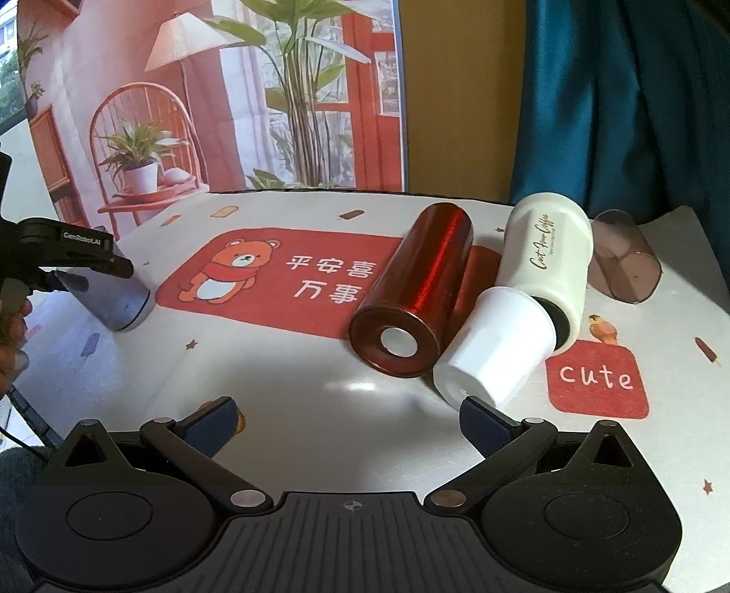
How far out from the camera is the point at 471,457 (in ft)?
0.58

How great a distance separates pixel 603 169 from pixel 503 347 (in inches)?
15.11

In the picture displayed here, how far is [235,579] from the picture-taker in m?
0.04

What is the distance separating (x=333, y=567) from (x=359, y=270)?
0.31 meters

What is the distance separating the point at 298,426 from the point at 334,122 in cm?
63.5

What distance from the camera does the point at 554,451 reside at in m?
0.07

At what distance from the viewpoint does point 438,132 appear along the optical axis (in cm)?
54.4

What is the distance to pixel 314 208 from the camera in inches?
18.52

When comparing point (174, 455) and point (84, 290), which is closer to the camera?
point (174, 455)

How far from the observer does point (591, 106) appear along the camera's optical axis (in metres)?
0.29

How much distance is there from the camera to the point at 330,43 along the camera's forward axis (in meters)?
0.51

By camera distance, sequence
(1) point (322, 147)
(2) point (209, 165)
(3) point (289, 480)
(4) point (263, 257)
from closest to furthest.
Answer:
(3) point (289, 480)
(4) point (263, 257)
(1) point (322, 147)
(2) point (209, 165)

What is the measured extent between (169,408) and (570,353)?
0.31 meters

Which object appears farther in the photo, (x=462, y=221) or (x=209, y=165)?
(x=209, y=165)

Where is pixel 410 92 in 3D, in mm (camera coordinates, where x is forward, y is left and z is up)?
(545, -113, 436)

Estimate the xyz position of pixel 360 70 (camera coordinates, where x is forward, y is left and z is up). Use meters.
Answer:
(0.547, -0.016, 0.494)

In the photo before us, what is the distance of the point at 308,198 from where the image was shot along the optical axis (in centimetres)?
50.6

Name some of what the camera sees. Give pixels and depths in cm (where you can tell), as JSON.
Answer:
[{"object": "cream bottle", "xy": [548, 256], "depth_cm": 20.5}, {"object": "red tumbler", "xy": [415, 292], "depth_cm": 21.4}, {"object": "brown see-through cup", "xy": [623, 262]}, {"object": "white cup", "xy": [497, 342], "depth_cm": 17.6}]
